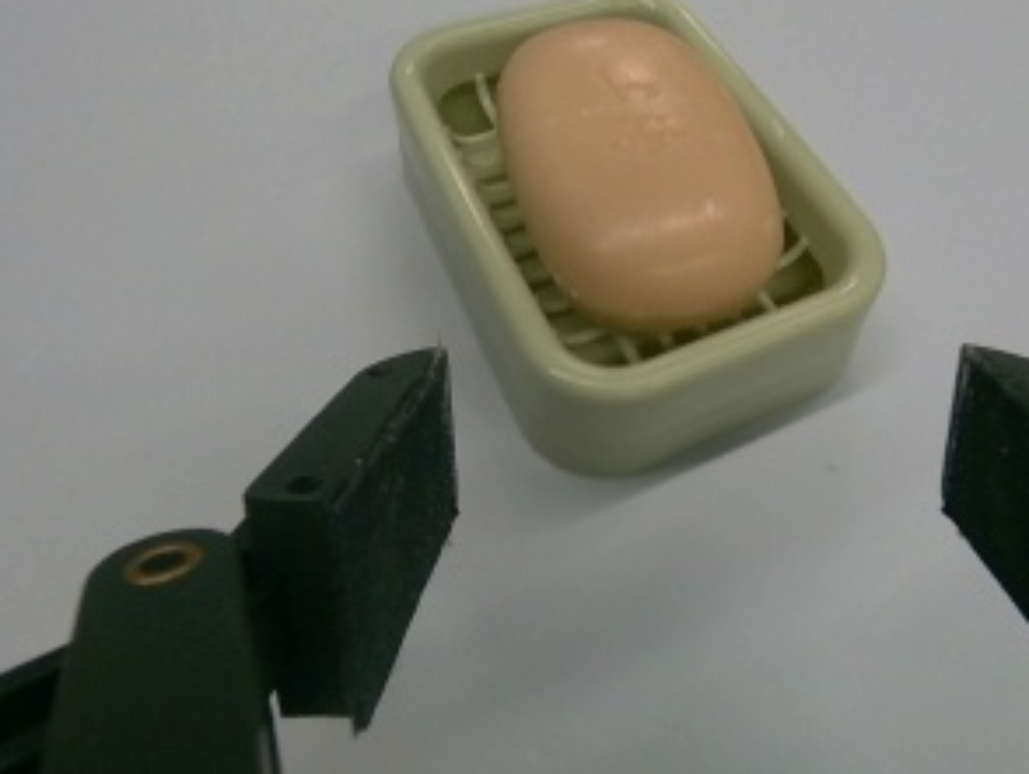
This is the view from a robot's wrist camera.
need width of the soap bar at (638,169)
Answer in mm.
53

